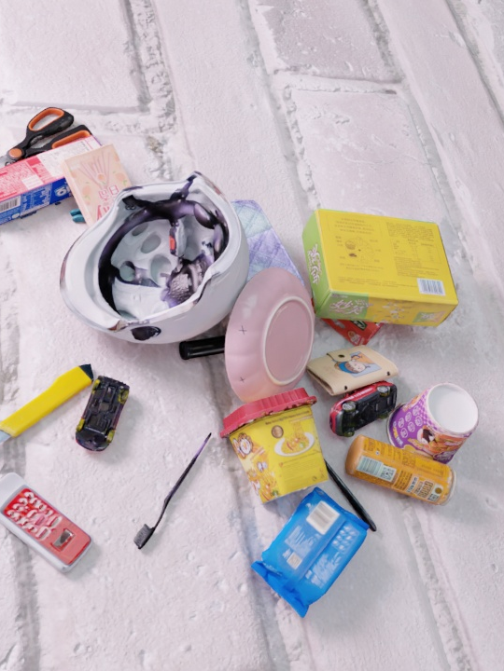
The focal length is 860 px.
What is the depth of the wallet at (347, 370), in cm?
124.2
